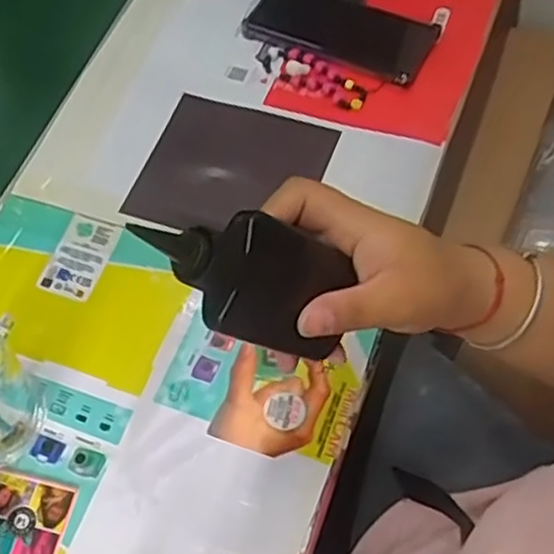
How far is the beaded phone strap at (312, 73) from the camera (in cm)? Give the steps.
Opposite edges: (257, 56), (367, 98)
Actual size ≈ 10.5 cm
Size in the image = sqrt((367 - 257)^2 + (98 - 56)^2) = 118 px
Focal length ≈ 710 px
Depth = focal length * actual size / size in the image = 710 * 10.5 / 118 = 63.2 cm
